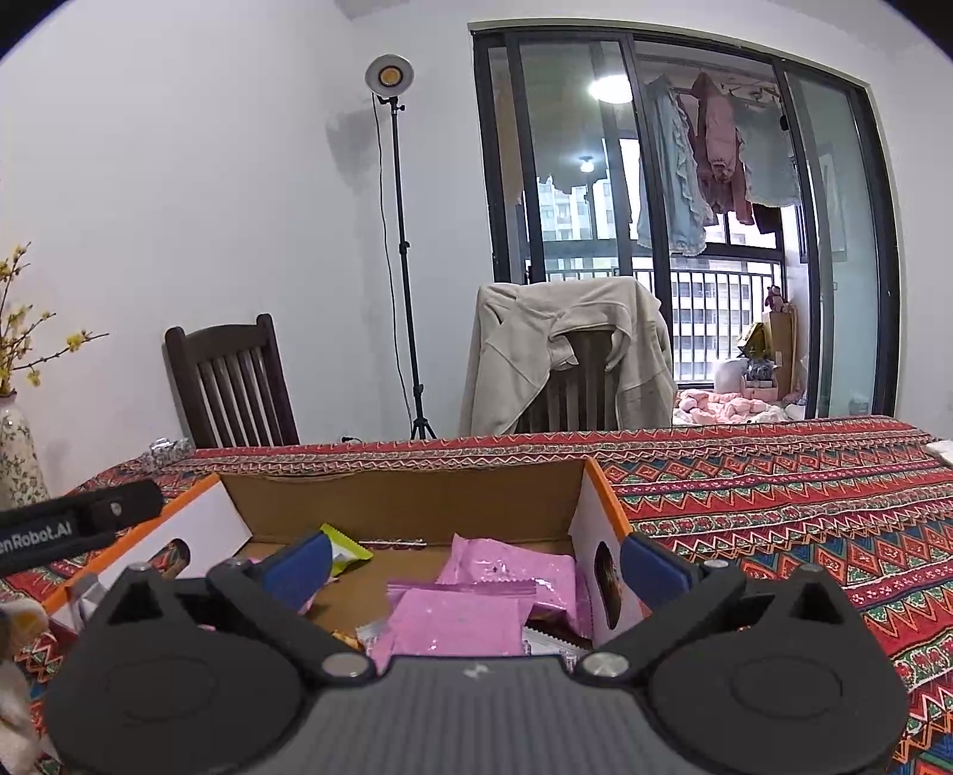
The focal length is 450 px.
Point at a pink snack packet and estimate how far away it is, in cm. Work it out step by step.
Position in the image: (475, 561)
Endpoints: (450, 550), (576, 596)
Apparent span = √((576 − 450)² + (596 − 550)²) = 134 px
Physical span ≈ 8.1 cm
Distance from the camera = focal length × physical span / apparent span = 450 × 8.1 / 134 = 27.2 cm
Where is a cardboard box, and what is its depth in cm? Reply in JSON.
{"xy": [779, 324], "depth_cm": 303.1}
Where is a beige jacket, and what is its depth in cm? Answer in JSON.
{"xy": [521, 324], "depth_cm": 110.2}
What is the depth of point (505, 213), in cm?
180.8
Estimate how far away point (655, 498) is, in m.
0.395
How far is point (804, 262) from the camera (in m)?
2.639
